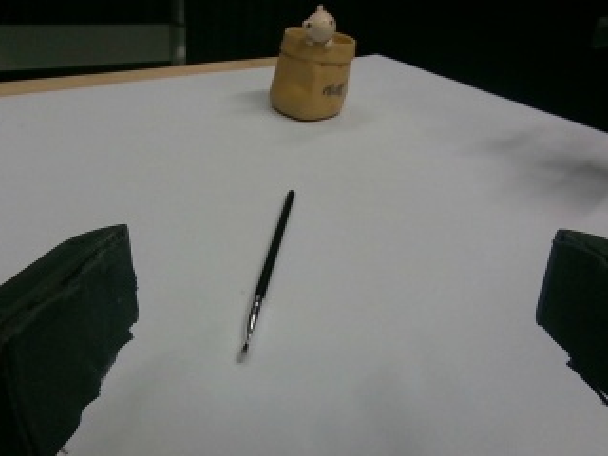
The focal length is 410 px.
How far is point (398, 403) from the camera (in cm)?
17.7
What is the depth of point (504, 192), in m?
0.360
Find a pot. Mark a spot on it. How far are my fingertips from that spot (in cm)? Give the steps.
Where the fingertips would meet: at (333, 255), depth ≈ 11.4 cm
Pot: at (314, 75), depth ≈ 40.4 cm
Ahead = object depth − fingertip depth = 40.4 − 11.4 = 29.0 cm
Right of the fingertips ≈ 0.6 cm
Down from the fingertips ≈ -15.8 cm
Straight-line distance = √(ahead² + right² + down²) = √(29.0² + 0.6² + (-15.8)²) = 33.0 cm
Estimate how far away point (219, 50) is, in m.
1.951
